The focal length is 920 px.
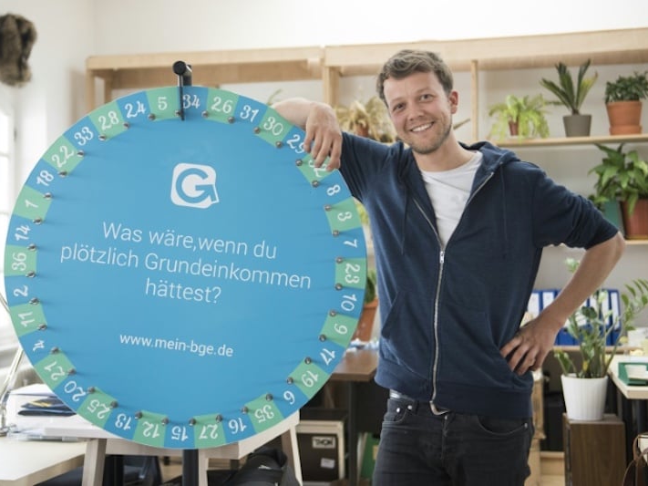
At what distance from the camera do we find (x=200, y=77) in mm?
6464

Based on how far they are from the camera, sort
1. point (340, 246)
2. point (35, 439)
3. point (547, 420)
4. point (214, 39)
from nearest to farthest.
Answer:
1. point (340, 246)
2. point (35, 439)
3. point (547, 420)
4. point (214, 39)

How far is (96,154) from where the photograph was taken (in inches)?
53.5

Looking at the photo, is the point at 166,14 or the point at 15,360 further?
the point at 166,14

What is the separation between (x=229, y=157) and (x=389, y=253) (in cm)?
70

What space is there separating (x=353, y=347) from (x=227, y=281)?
3951 millimetres

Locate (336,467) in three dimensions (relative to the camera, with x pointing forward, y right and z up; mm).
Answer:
(4709, 65, -1148)

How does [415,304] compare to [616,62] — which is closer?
[415,304]

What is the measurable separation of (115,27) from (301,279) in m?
5.78

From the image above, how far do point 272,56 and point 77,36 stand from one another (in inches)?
57.9

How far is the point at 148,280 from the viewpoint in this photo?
134 centimetres

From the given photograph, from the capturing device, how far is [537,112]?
5.66 metres

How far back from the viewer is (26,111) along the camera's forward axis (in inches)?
230

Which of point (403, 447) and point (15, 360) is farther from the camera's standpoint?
point (15, 360)

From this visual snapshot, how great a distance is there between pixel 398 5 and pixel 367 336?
2.30 metres

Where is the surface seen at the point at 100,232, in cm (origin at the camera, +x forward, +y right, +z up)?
(134, -33, 2)

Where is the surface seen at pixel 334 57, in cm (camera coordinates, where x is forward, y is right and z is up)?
(583, 6, 117)

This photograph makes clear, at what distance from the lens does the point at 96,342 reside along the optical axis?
1.34 metres

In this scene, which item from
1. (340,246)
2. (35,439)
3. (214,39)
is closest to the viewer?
(340,246)

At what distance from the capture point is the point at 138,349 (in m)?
1.34

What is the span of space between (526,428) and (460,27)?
4.59 metres

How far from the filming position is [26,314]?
135cm

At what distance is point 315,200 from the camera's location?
1335mm
